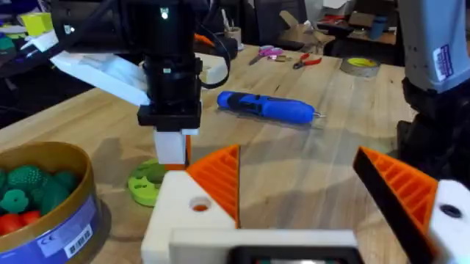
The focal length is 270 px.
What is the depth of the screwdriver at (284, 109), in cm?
57.5
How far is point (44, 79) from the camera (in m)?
2.798
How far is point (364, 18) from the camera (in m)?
3.036
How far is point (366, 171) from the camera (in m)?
0.173
